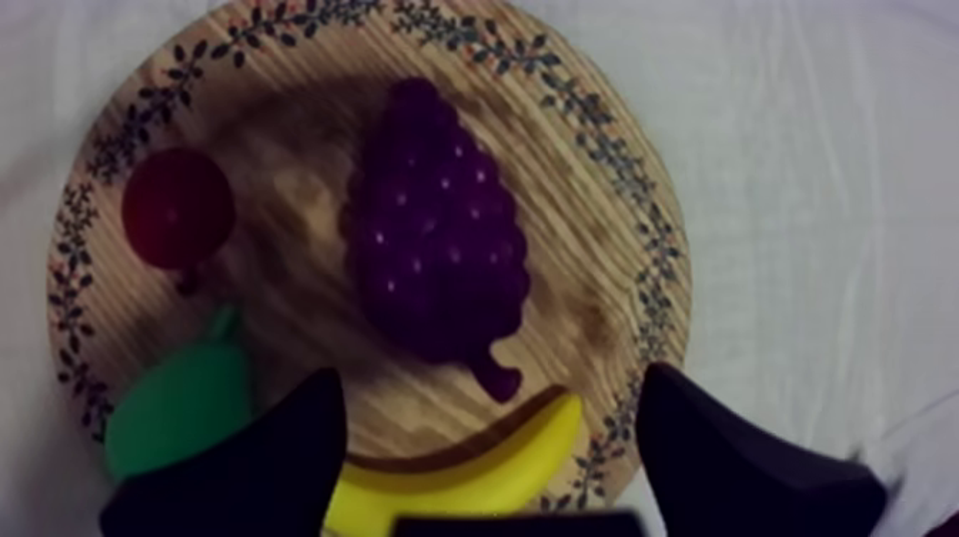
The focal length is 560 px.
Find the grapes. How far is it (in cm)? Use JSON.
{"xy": [434, 264], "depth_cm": 20.7}
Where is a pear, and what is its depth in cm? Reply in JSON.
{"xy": [179, 416], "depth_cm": 18.7}
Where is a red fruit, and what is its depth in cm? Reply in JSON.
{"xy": [179, 209], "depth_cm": 18.8}
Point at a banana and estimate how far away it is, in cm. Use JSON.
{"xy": [471, 470], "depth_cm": 24.5}
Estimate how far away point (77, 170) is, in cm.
20.7
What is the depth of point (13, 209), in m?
0.207
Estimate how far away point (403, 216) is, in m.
0.206
